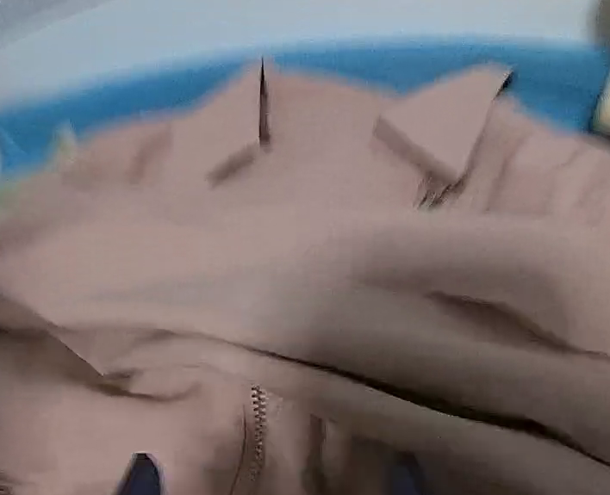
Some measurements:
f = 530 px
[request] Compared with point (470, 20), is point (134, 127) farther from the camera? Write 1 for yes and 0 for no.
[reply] 1
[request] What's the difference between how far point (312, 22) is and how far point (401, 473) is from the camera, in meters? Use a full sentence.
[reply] Seen from the camera, point (312, 22) lies further off than point (401, 473) by about 0.279 metres.
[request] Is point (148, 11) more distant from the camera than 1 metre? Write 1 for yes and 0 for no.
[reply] 0
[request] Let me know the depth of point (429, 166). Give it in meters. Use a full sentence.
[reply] Point (429, 166) sits 0.284 metres from the camera.
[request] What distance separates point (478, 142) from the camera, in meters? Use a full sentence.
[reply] Seen from the camera, point (478, 142) lies at a depth of 0.272 metres.
